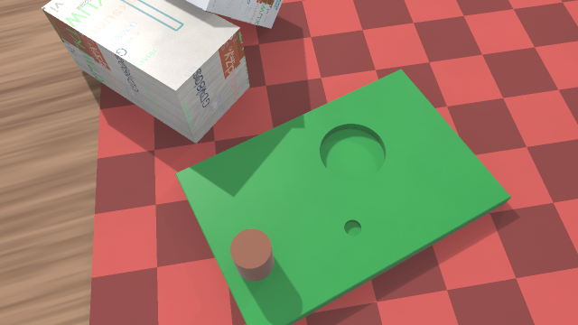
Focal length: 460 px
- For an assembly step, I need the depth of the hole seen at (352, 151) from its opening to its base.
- 0.7 centimetres
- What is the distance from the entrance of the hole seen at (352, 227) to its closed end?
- 0.4 centimetres
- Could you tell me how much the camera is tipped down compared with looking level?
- 61°
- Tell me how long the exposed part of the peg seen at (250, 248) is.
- 2.5 centimetres
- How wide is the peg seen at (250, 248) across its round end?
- 2.2 centimetres
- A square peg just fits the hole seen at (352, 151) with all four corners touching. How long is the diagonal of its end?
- 4.2 centimetres
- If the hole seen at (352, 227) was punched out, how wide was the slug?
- 1.0 centimetres
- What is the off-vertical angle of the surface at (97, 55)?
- 0°
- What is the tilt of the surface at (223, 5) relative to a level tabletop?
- 90°
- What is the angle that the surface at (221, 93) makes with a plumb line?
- 0°
